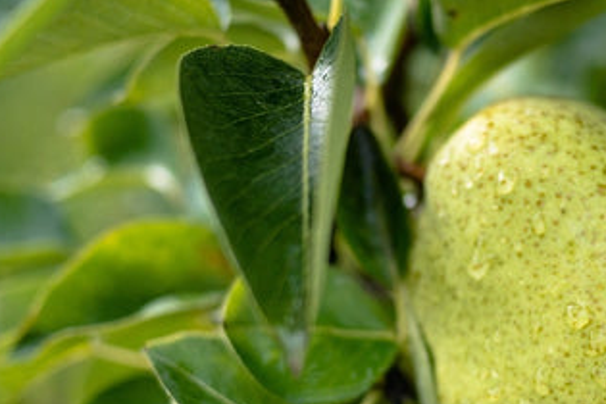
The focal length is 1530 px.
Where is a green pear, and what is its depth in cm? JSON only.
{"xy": [605, 326], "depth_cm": 26.9}
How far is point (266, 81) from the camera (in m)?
0.254
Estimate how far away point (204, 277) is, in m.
0.340
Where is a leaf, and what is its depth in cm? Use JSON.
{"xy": [272, 168], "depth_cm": 24.7}
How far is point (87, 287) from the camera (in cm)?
33.0
